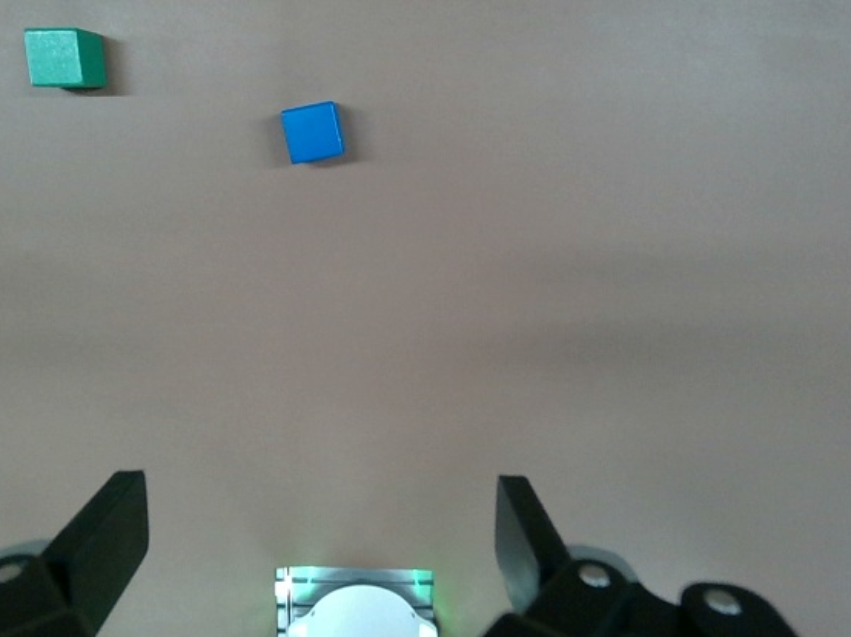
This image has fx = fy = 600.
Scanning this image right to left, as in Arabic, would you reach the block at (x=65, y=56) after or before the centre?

after

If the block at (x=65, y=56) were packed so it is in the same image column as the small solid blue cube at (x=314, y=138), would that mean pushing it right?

yes

